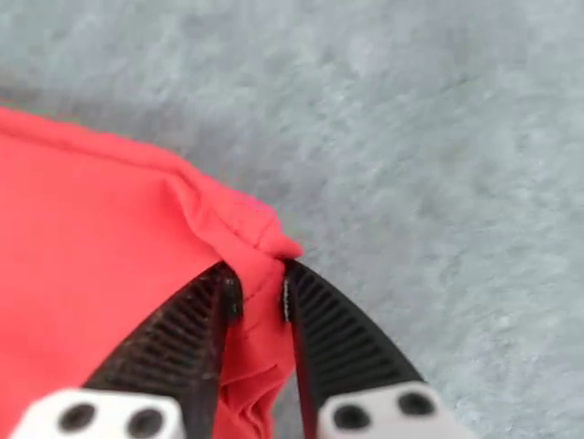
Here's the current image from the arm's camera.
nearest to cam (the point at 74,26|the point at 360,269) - The point at 74,26
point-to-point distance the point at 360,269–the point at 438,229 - 1.7 in
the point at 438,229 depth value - 7.6 in
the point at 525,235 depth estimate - 8.3 in
